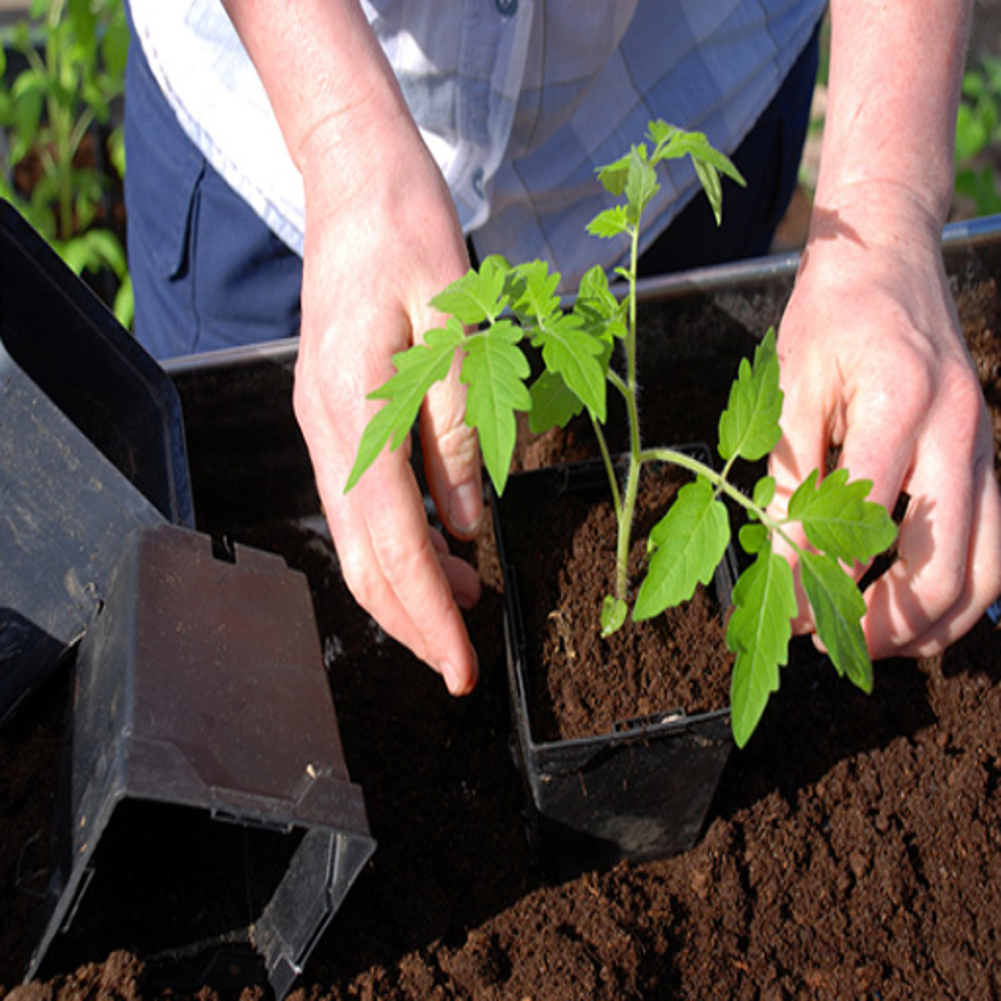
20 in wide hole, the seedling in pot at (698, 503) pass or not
yep
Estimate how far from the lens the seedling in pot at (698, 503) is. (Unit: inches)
16.8 in
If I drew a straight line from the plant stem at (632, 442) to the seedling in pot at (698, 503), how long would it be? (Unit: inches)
1.5 in
